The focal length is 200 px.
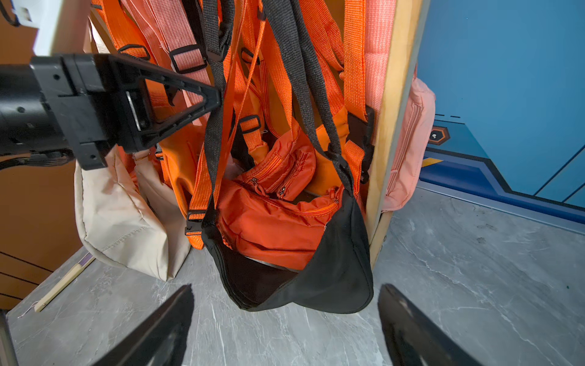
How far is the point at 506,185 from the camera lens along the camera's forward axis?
413 mm

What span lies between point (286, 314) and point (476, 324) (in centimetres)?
29.4

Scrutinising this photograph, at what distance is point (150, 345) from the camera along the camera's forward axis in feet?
0.221

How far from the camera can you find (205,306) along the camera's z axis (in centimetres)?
40.1

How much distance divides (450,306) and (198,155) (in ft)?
1.447

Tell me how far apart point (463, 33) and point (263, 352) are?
556 mm

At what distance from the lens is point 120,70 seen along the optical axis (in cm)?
14.6

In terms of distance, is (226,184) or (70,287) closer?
(226,184)

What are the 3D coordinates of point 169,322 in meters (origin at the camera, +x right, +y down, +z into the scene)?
(-0.044, 0.050, 0.077)

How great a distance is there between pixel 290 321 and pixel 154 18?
1.535 ft

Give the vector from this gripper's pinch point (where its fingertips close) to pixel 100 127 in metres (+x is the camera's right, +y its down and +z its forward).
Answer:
(-0.126, -0.083, 0.043)

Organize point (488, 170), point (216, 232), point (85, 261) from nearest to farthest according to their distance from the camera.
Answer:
point (216, 232), point (488, 170), point (85, 261)

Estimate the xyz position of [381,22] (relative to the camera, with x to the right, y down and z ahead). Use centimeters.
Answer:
(8.1, -12.4, 17.5)

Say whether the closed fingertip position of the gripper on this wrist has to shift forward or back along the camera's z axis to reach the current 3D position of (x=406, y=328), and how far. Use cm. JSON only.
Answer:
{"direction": "back", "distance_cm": 2.0}

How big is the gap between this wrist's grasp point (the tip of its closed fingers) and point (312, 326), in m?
0.314

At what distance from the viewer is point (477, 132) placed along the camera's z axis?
37.8cm

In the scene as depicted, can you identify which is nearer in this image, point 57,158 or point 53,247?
point 57,158

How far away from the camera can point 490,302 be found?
322 millimetres

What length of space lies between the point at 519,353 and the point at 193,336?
500 mm

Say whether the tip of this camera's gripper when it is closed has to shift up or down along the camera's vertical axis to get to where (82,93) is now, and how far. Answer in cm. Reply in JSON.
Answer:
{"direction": "up", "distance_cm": 10.0}

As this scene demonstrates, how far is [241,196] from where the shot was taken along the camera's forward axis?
346 mm

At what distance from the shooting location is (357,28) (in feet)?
0.598

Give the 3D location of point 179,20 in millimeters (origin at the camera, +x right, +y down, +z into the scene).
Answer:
(-140, -194, 269)

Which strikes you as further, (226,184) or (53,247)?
(53,247)

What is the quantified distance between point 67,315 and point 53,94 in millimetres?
569

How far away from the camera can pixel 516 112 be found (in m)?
0.331

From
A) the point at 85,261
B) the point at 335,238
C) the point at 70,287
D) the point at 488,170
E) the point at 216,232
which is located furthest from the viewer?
the point at 85,261
